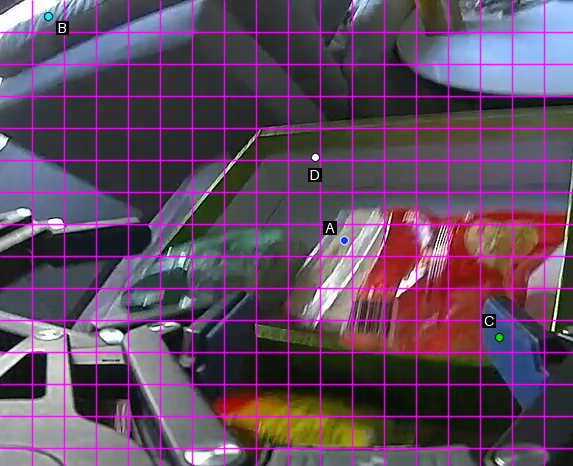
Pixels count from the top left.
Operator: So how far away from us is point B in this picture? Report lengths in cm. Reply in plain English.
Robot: I'd say 72.2 cm.
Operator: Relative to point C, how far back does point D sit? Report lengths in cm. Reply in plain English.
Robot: Approximately 33.0 cm.
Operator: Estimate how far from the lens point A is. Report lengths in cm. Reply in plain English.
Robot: Maybe 36.7 cm.
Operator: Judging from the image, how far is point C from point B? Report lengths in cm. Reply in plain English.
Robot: The distance is about 82.7 cm.
